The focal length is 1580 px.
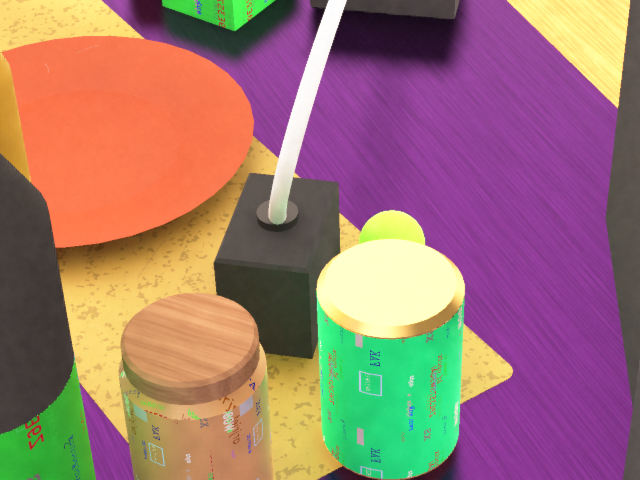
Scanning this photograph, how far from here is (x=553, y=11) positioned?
2.657m

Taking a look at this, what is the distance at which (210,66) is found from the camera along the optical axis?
3.641 feet

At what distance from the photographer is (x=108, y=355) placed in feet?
2.986

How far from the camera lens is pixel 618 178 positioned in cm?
76.9

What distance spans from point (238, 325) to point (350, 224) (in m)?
0.266

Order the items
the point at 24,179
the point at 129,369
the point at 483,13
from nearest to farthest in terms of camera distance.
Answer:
the point at 24,179
the point at 129,369
the point at 483,13

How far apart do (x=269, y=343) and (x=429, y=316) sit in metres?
0.158

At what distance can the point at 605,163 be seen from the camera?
1.039m

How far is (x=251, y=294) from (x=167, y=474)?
0.155 meters

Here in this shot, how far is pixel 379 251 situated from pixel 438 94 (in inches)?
12.78

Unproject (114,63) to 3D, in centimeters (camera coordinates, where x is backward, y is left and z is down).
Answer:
(-112.6, 14.7, -12.6)

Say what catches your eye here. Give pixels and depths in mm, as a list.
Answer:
- can [390, 358]: 770 mm

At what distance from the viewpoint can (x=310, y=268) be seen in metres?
0.863

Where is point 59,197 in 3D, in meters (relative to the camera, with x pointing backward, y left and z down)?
(-1.020, 0.168, -0.027)

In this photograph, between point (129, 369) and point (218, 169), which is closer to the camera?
point (129, 369)

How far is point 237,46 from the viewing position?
45.71 inches

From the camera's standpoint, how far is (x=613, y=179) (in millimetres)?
788

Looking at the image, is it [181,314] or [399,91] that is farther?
[399,91]
